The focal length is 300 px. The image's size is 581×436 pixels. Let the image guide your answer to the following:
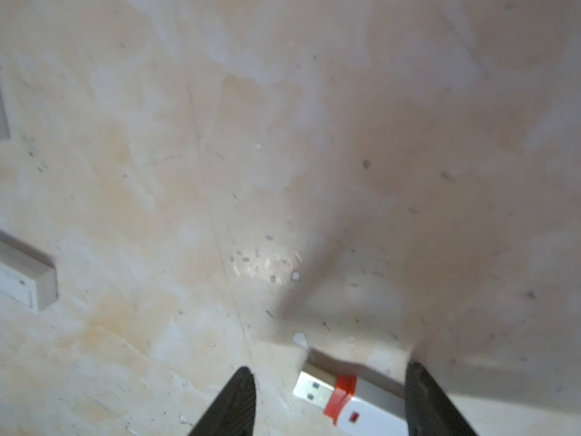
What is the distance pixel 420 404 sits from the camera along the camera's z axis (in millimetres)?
78

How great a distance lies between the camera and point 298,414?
123 millimetres

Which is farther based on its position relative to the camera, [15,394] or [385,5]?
[15,394]

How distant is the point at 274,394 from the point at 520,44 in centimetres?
13.3

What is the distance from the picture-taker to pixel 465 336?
3.36 inches

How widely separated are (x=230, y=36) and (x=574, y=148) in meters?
0.088

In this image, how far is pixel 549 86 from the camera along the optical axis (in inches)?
2.28

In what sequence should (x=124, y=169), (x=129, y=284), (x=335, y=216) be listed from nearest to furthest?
(x=335, y=216)
(x=124, y=169)
(x=129, y=284)

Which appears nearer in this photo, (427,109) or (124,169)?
(427,109)

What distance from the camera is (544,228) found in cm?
6.8

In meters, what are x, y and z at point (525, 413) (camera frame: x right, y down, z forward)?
(0.075, 0.058, 0.087)

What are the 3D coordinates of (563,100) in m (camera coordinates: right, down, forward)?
(0.060, -0.024, 0.058)

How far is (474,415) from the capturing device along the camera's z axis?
0.307 feet

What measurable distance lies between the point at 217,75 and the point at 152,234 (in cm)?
5.9

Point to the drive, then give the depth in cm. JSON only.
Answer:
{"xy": [366, 409], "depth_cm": 10.3}

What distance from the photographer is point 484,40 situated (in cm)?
6.0

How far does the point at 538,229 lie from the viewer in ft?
0.224

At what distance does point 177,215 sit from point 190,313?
1.51 inches
